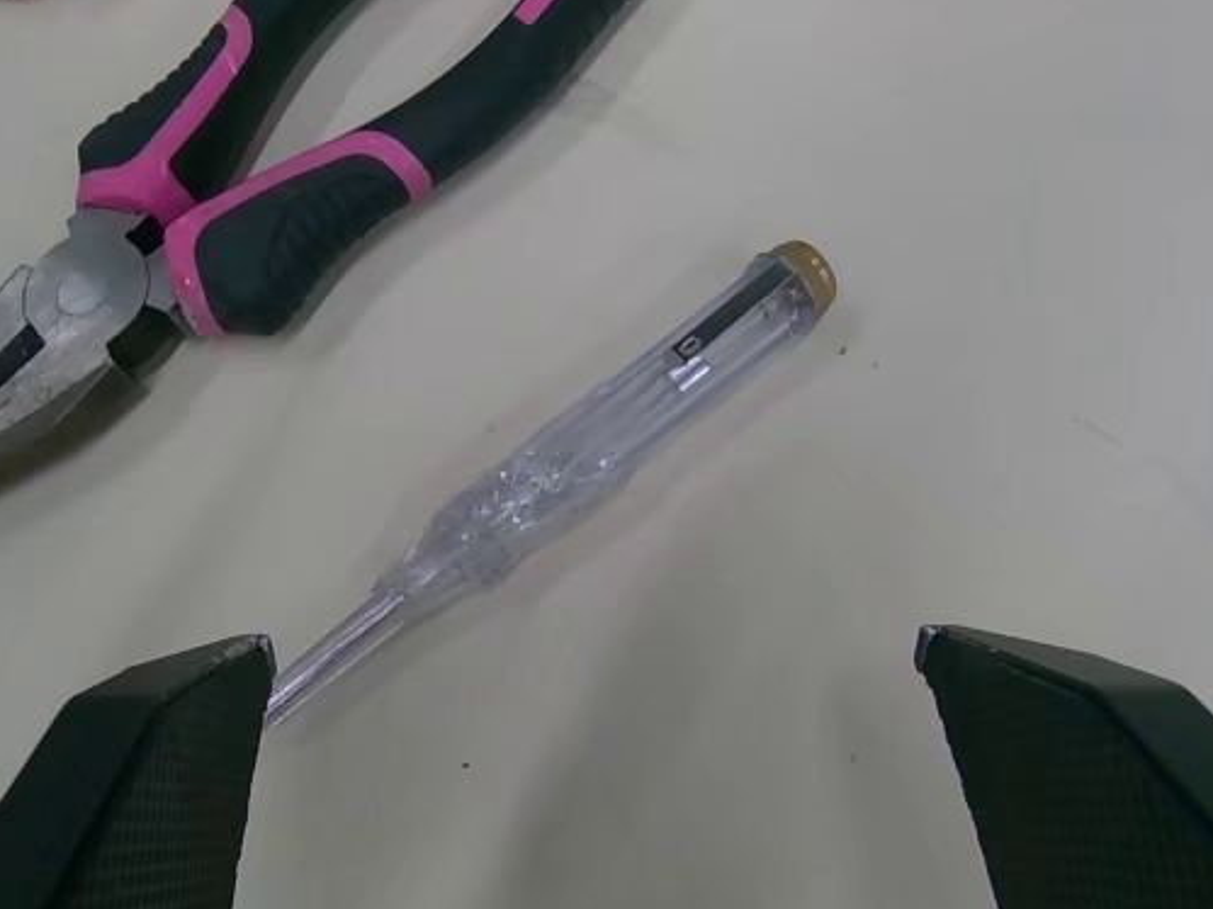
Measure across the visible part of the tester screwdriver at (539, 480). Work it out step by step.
Physical size: about 1.4 cm
Endpoints: (515, 450), (570, 520)
Size in pixels = sqrt((570 - 515)^2 + (520 - 450)^2) = 89 px
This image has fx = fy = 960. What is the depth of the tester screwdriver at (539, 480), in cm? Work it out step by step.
Distance = focal length * physical size / size in pixels = 960 * 1.4 / 89 = 15.1 cm
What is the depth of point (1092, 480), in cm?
14.0
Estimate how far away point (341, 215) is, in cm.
15.6
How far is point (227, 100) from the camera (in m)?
0.163
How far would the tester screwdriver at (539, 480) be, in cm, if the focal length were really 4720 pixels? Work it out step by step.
Distance = focal length * physical size / size in pixels = 4720 * 1.4 / 89 = 74.2 cm
